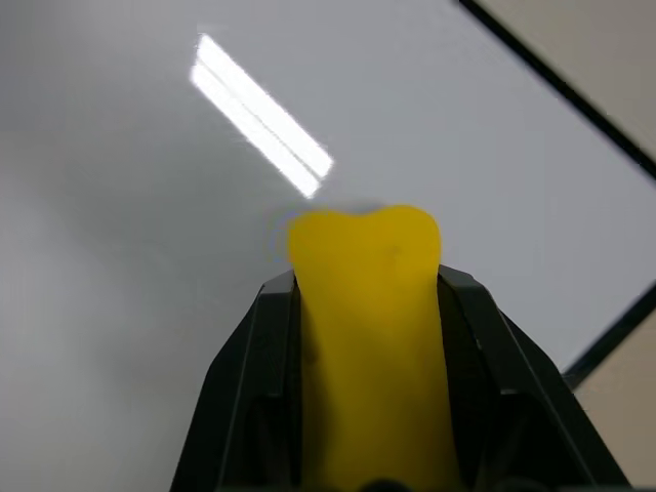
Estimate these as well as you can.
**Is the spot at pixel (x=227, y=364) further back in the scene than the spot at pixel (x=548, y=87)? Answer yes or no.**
no

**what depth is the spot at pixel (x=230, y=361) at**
6.6 centimeters, roughly.

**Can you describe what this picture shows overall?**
A yellow object with a rounded, slightly notched end sits between the black jaws of a gripper. Behind it is a smooth, pale grey surface with a bright reflection of a light. Dark strips and a beige area can be seen on the right side.

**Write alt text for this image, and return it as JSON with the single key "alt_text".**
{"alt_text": "A yellow object between black gripper jaws, above a shiny pale grey surface"}

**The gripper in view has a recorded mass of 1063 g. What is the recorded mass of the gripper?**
1063 g

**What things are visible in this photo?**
A yellow object, black gripper jaws, a shiny pale grey surface, dark strips and a beige area are visible.

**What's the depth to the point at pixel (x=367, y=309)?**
It's about 8.2 centimeters away.

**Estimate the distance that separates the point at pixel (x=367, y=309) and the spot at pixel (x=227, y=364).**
Somewhere around 3.0 centimeters.

